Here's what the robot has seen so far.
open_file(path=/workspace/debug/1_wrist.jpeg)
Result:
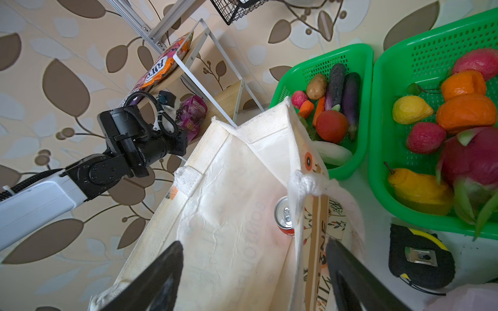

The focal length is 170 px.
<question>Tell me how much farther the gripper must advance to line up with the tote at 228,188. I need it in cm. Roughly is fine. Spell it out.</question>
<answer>sixteen centimetres</answer>
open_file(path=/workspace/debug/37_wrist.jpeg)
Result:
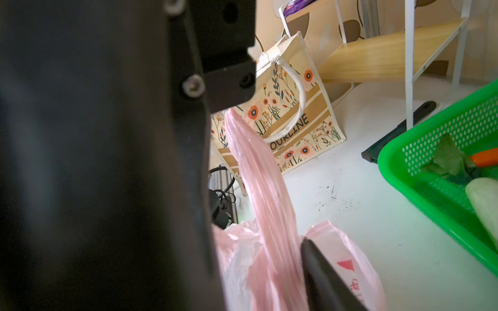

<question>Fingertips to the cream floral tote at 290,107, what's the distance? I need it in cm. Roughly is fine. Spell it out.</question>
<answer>forty centimetres</answer>
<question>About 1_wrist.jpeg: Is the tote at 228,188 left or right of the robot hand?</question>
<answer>left</answer>
